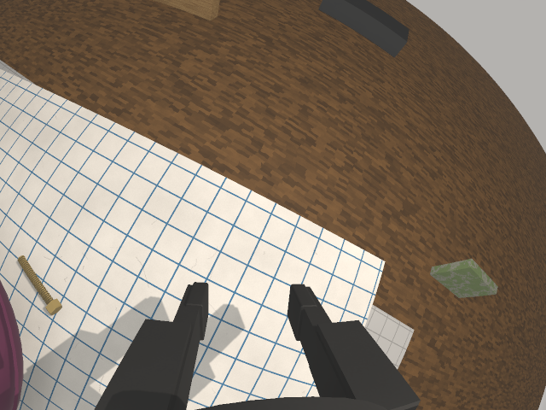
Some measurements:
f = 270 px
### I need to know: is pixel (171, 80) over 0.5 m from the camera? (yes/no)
Yes.

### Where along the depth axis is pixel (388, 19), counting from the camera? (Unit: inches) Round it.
Looks like 68 in.

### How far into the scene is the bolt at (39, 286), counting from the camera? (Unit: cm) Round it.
Around 14 cm.

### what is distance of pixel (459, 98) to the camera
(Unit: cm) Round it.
205 cm, roughly.

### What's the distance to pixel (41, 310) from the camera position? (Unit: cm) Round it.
Maybe 14 cm.

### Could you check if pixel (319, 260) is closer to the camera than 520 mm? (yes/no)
Yes.

